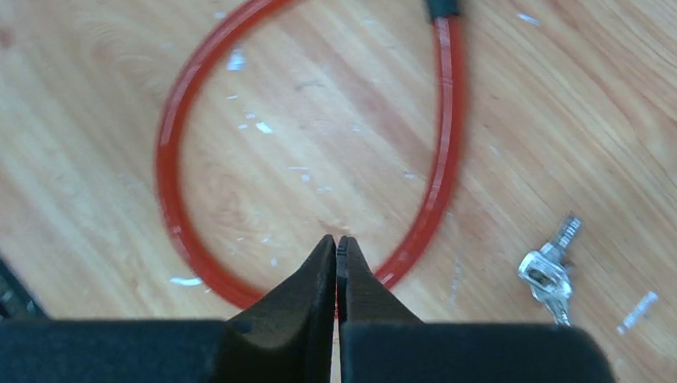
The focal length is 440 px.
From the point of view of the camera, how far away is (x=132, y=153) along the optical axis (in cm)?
28.6

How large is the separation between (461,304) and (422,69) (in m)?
0.128

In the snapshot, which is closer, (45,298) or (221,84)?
(221,84)

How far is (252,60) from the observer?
25.6 centimetres

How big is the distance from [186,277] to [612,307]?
0.803 ft

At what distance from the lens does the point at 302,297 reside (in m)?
0.092

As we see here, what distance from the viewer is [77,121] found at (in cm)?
29.5

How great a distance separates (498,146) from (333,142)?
0.291 ft

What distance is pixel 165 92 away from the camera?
0.274 m

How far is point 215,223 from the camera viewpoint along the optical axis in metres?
0.274

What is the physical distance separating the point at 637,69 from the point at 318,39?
0.160 metres

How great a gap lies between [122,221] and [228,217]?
0.077 metres

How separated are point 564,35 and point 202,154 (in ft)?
0.686

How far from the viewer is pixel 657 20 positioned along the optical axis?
198 mm

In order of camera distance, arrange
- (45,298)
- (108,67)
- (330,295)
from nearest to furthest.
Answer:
(330,295) < (108,67) < (45,298)

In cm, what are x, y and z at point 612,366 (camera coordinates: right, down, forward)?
(14.1, 9.0, 22.0)

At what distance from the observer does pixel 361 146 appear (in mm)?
244

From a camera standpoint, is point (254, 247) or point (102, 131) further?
point (102, 131)

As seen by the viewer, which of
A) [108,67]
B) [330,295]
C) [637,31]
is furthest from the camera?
[108,67]

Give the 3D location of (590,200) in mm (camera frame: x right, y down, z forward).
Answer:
(126, 5, 214)

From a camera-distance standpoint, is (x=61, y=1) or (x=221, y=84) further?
(x=61, y=1)

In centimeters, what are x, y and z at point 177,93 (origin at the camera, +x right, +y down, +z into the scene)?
(-9.5, -5.8, 26.4)

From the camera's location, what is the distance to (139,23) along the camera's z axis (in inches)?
10.78
